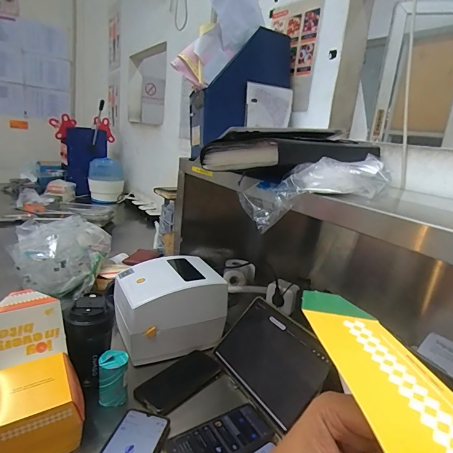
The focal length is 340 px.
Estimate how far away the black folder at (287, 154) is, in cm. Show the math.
Edge pixels: (201, 152), (380, 156)
True size: about 39.7 cm
Size in pixels = sqrt((380 - 201)^2 + (156 - 152)^2) = 179 px
Distance = focal length * true size / size in pixels = 340 * 39.7 / 179 = 75.4 cm
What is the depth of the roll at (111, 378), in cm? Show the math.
Edge pixels: (113, 349), (113, 407)
True size: about 10.4 cm
Size in pixels = 407 - 349 = 58 px
Distance = focal length * true size / size in pixels = 340 * 10.4 / 58 = 61.0 cm
